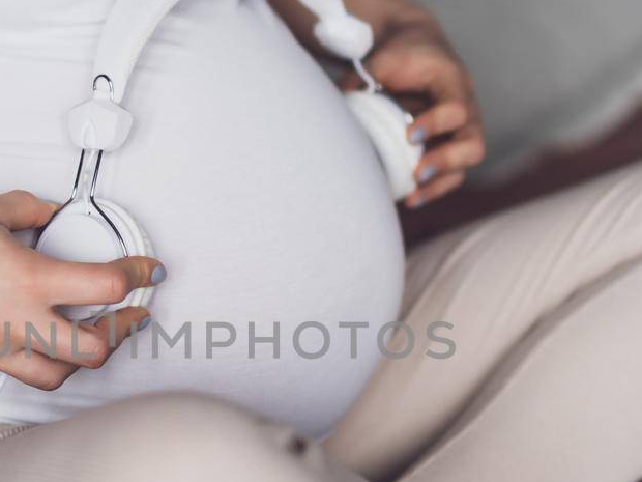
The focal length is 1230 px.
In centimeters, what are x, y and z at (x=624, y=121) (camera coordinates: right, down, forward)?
(37, -14, 157)

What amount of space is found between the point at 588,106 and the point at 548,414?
0.75m

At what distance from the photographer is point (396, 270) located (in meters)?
0.88

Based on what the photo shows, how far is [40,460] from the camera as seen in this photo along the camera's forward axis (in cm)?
64

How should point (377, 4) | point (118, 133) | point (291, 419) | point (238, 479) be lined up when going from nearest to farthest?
point (238, 479) < point (118, 133) < point (291, 419) < point (377, 4)

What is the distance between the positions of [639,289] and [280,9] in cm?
37

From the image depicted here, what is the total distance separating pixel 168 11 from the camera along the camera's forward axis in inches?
30.6

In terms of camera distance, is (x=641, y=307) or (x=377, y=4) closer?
(x=641, y=307)

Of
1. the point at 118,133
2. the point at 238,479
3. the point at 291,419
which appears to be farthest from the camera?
the point at 291,419

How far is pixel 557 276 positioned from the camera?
3.19ft

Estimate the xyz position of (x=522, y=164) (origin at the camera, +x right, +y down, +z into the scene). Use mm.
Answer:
(239, -90, 1512)

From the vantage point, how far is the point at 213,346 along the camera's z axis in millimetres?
781

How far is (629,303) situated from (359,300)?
0.69 feet

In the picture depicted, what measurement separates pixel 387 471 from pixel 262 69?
331mm

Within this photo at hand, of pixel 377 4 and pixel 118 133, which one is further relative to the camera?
pixel 377 4

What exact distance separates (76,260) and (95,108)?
3.4 inches

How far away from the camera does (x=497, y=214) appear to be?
1.05 metres

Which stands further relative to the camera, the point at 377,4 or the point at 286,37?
the point at 377,4

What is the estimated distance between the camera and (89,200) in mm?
700

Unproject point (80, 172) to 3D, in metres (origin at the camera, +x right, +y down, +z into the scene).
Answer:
(-0.14, -0.04, 0.71)

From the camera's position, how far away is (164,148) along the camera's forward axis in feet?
2.52

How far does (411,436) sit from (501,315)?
116 millimetres

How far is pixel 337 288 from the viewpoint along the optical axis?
825 millimetres
